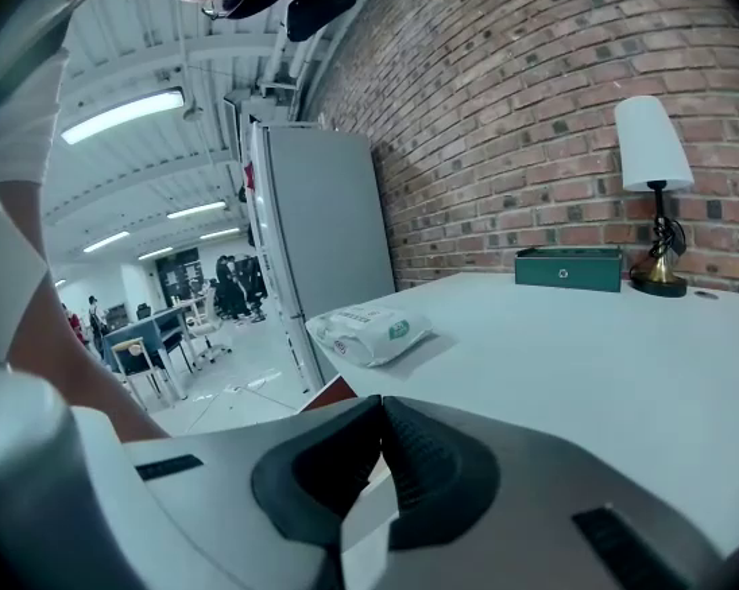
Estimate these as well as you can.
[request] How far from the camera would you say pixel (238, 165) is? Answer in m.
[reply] The estimated depth of pixel (238, 165) from the camera is 2.854 meters.
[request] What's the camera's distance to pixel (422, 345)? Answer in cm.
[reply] The range from the camera to pixel (422, 345) is 28.1 centimeters.
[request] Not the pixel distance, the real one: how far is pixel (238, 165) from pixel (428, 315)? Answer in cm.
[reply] Measured point to point, pixel (238, 165) and pixel (428, 315) are 413.3 centimeters apart.
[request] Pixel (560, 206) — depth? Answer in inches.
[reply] The camera sees pixel (560, 206) at a depth of 16.2 inches.
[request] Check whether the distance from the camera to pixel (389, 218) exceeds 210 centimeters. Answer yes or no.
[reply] No
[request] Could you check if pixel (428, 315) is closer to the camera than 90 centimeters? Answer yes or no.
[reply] Yes
